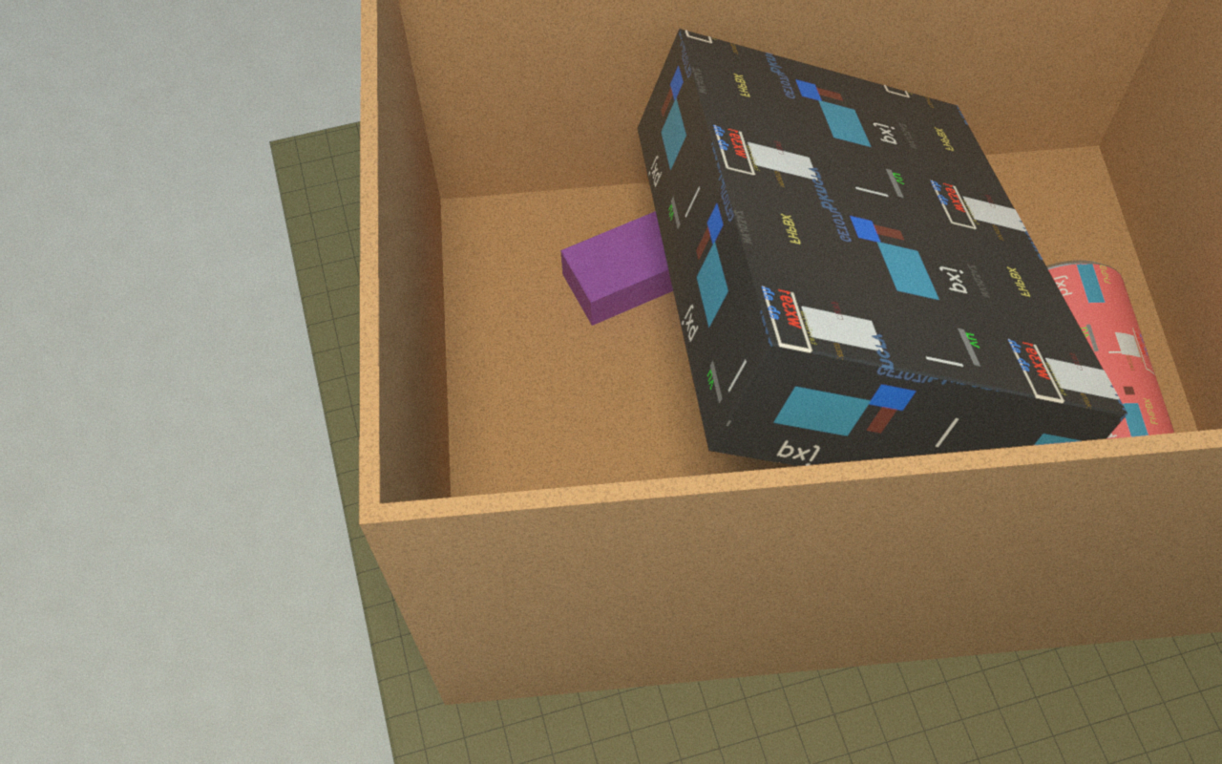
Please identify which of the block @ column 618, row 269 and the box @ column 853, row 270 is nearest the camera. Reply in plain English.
The box is closest.
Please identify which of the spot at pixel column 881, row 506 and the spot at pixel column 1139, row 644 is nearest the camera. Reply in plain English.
The spot at pixel column 881, row 506 is closest.
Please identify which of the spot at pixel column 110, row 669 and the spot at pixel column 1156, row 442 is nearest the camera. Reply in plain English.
The spot at pixel column 1156, row 442 is closest.
